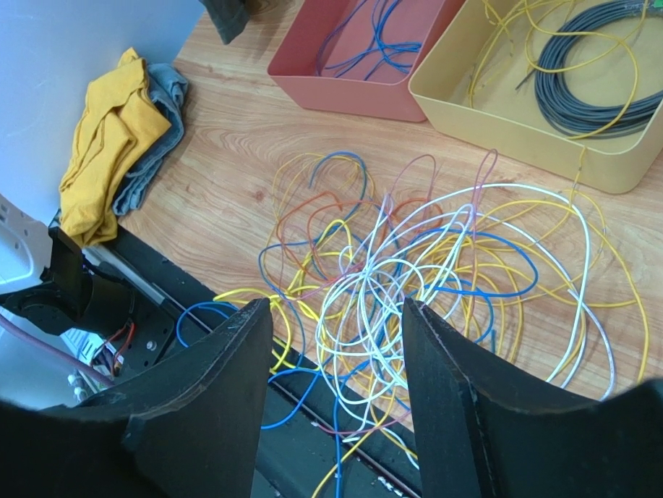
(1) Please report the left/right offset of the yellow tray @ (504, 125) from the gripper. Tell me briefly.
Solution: Maybe 12 centimeters to the right.
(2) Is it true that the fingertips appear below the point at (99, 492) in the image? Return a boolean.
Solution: False.
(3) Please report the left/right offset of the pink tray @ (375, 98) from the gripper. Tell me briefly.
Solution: Maybe 4 centimeters to the right.
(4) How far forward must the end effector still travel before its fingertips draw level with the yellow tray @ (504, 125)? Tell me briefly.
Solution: About 20 centimeters along the axis.
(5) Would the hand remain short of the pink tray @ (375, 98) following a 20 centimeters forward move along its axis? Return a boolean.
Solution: True
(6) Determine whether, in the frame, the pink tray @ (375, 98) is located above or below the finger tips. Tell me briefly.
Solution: The pink tray @ (375, 98) appears above the finger tips in the frame.
